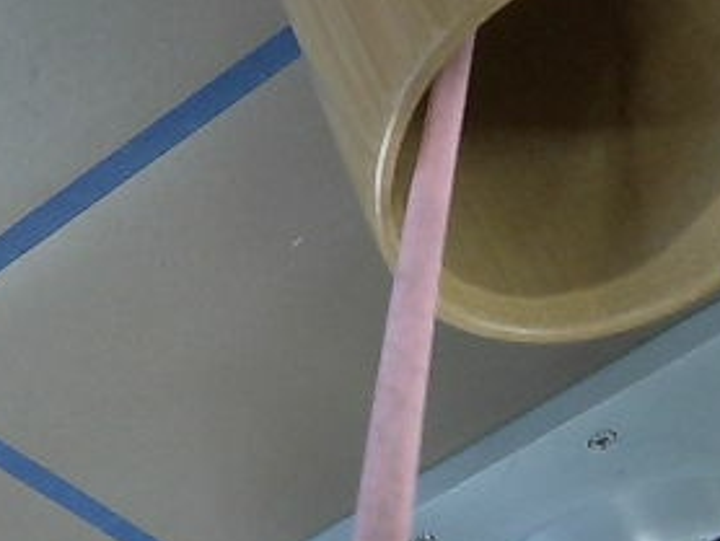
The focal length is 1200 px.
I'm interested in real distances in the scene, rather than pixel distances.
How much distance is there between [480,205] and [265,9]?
10.4cm

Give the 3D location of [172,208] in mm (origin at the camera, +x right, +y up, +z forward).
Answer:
(-55, 18, 344)

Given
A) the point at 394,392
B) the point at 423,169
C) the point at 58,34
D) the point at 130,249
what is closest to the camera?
the point at 394,392

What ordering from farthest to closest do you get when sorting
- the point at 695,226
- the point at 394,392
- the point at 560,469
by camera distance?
the point at 560,469 > the point at 695,226 > the point at 394,392

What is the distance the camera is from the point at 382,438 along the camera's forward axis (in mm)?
160

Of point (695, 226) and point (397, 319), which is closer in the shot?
point (397, 319)

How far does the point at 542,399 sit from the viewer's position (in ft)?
1.476

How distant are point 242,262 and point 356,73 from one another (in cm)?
16.9

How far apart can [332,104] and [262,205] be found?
13.9 cm

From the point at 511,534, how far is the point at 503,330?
0.285 metres

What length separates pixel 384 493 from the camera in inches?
6.10

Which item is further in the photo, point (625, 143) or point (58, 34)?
point (58, 34)

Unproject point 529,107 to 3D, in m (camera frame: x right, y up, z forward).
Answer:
(0.036, 0.035, 0.255)

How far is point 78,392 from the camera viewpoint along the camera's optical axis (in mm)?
387

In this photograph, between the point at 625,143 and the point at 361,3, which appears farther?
the point at 625,143

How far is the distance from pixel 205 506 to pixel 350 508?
5.8cm

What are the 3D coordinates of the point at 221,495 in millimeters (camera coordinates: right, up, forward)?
(-51, -83, 441)

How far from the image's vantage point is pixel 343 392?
0.418 metres

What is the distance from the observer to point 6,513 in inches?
16.49

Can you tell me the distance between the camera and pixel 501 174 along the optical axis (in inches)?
9.60

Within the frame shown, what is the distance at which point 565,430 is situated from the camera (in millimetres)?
448

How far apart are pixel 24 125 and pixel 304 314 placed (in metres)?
0.116

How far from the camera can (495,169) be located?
9.61 inches
